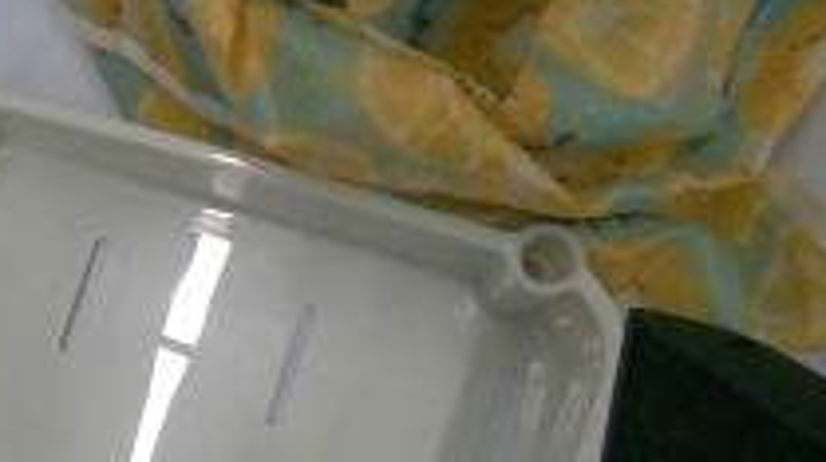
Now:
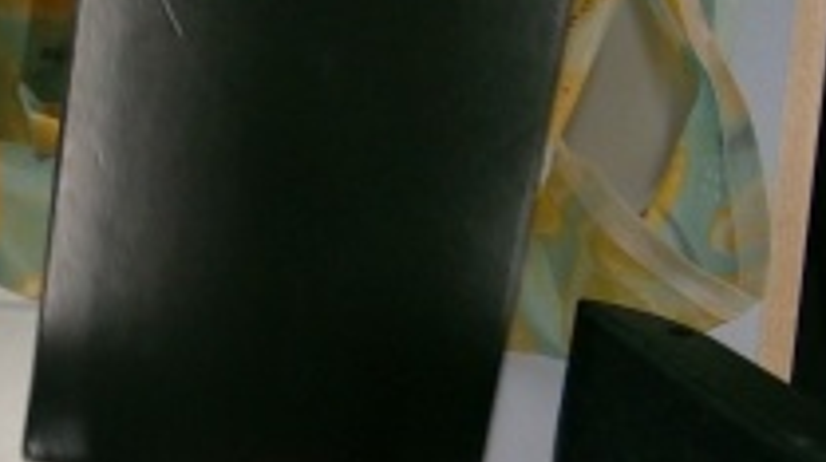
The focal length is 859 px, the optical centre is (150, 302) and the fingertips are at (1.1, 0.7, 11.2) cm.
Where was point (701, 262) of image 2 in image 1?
out of view
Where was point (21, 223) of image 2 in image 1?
[284, 74]
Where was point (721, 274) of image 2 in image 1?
out of view
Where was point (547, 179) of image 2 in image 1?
[744, 181]
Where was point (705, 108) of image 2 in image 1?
out of view
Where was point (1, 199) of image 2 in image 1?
[274, 48]
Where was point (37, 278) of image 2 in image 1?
[280, 129]
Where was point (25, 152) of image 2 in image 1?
[305, 16]
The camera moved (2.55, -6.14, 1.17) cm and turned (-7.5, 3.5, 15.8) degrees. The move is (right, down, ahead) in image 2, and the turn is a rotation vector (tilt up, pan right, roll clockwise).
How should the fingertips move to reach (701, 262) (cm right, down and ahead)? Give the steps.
Same point in image 1: out of view, so can't triangulate
Depth by eye ≈ 17.0 cm
Right of the camera = (x - centre x) × depth / focal length = (701 - 150) × 17.0 / 859 = 10.9 cm
Down from the camera = (y - centre y) × depth / focal length = (262 - 302) × 17.0 / 859 = -0.8 cm
From the fingertips = (right, down, depth) - fingertips = (10.9, -0.8, 17.0) - (1.1, 0.7, 11.2) = (9.8, -1.5, 5.8) cm
Between the fingers? no
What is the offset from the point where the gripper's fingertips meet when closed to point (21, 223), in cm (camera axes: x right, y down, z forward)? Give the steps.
Same point in image 1: (284, 74)
Lens distortion: small
Corrected for the turn = (284, 74) rotated by (7.5, -3.5, -15.8) degrees = (151, -71)
Shift in y = -71 - 223 = -294 px
Pixels from centre = -71 - 302 = -373 px
Depth = (focal length × move down - pixels from centre × move ahead) / shift = (859 × (-6.14) - (-373) × 1.17) / (-294) = (-5274.26 - (-436.41)) / (-294) = -4837.85 / (-294) = 16.5 cm
Right of the camera = (x - centre x) × depth / focal length = (21 - 150) × 16.5 / 859 = -2.5 cm
Down from the camera = (y - centre y) × depth / focal length = (223 - 302) × 16.5 / 859 = -1.5 cm
From the fingertips = (right, down, depth) - fingertips = (-2.5, -1.5, 16.5) - (1.1, 0.7, 11.2) = (-3.6, -2.2, 5.3) cm
Between the fingers? no
